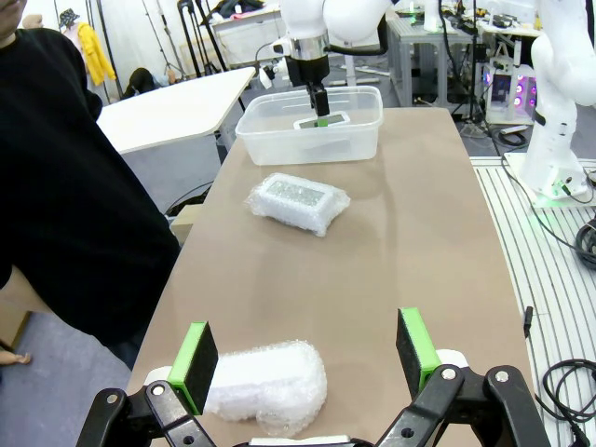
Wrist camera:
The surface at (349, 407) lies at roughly 39 centimetres from the camera.
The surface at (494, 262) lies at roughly 50 centimetres from the camera.
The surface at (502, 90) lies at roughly 213 centimetres from the camera.
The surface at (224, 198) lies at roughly 73 centimetres from the camera.
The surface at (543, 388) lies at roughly 43 centimetres from the camera.
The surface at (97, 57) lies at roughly 315 centimetres from the camera.
